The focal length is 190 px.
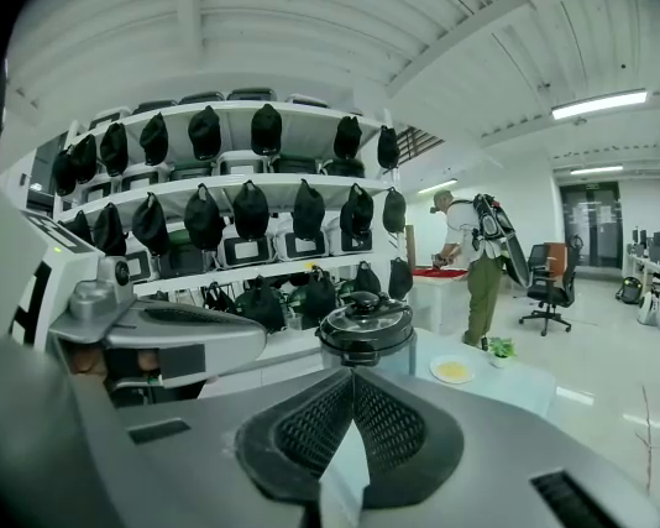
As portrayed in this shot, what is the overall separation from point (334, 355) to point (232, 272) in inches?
23.73

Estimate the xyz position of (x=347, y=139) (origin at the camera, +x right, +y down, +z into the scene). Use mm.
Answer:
(82, -670, 899)

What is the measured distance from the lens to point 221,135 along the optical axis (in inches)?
37.53

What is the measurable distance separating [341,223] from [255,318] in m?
0.610

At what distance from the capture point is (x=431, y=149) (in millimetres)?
3179

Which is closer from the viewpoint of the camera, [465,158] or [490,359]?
[490,359]

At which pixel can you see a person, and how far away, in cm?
(478,265), 118.8 cm

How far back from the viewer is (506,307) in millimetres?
2154

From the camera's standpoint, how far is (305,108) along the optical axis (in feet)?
2.862

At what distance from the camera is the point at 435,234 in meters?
4.385

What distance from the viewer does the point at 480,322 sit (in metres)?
1.227

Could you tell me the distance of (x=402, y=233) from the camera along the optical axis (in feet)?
3.540

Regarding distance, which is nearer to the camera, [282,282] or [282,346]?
[282,346]

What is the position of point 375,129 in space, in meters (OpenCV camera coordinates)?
(0.273, -0.888, 1.056)

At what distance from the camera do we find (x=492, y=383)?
13.89 inches

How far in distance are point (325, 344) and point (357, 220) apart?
2.184 feet

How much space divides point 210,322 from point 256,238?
0.764 meters

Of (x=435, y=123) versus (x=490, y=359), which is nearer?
(x=490, y=359)
